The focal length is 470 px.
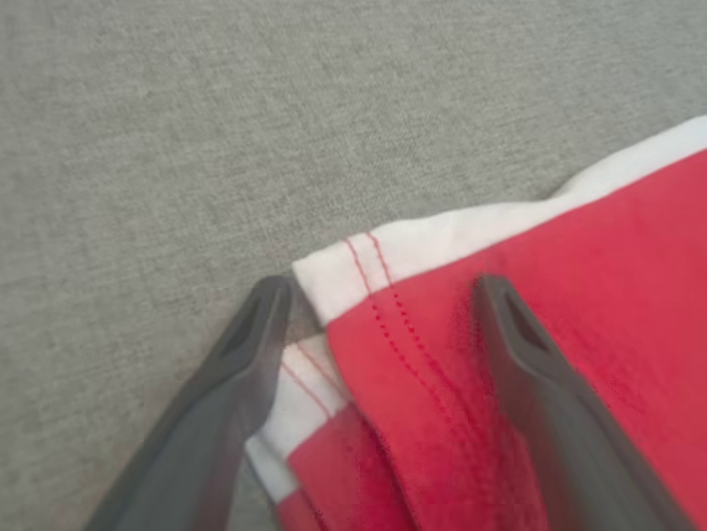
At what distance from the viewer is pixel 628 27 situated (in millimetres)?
171

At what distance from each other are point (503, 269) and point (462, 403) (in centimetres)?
3.4

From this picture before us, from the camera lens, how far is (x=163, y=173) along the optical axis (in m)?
0.106

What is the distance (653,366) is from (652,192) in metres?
0.053

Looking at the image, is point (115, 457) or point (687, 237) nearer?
point (115, 457)

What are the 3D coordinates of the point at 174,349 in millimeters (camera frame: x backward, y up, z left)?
(-93, -16, 34)

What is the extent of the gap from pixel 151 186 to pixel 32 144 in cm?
2.6

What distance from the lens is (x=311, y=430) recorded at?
3.66 inches

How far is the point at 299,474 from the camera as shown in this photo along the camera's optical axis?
0.089 m

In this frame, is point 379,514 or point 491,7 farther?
point 491,7

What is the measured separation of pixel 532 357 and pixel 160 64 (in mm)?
109

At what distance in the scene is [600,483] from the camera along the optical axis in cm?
6.0

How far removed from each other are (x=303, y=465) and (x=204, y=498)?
2.8 centimetres

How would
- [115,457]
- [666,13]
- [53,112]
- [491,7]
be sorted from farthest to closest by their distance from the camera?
[666,13]
[491,7]
[53,112]
[115,457]

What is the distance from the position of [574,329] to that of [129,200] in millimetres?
103

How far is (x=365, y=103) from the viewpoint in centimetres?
12.6

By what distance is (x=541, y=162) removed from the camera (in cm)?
13.2

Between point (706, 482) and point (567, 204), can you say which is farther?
point (567, 204)

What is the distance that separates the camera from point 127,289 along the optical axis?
3.75 inches

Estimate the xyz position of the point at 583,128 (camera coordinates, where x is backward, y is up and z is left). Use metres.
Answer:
(-0.141, 0.042, -0.071)

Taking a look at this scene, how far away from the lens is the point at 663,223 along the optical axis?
0.410 feet

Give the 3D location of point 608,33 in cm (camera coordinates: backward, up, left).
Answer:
(-16.6, 8.6, -9.4)

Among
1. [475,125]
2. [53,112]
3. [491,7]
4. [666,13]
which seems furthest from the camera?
[666,13]
